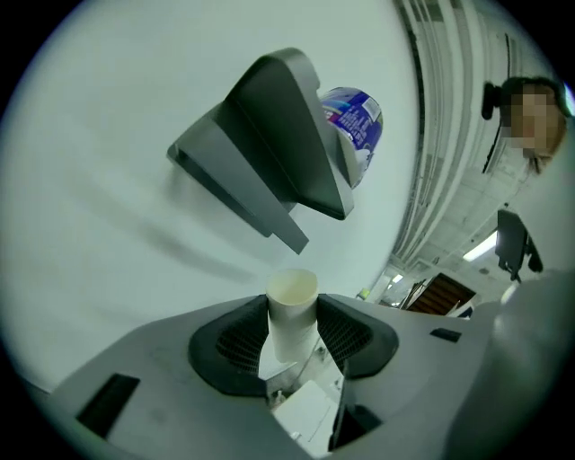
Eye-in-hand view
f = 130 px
Prompt: Is the holder @ x=269, y=143 less than 4 inches out from the lens?
Response: No

Prompt: For the surface at x=369, y=220 and the tube @ x=293, y=301, which is farther from the camera?
Response: surface at x=369, y=220

Prompt: If you measured from the camera, would the surface at x=295, y=172 or the wrapped roll @ x=357, y=128 be closer?
Response: wrapped roll @ x=357, y=128

Prompt: Hey, which is nearer the camera, the surface at x=173, y=266 or the surface at x=385, y=187?
Response: surface at x=173, y=266

Prompt: What's the distance to the surface at x=400, y=236 from the camera position? Answer in inches. Round it.
Response: 100

Prompt: Of the two, the surface at x=323, y=222 and the surface at x=391, y=176, which is closest to the camera?
Response: surface at x=323, y=222

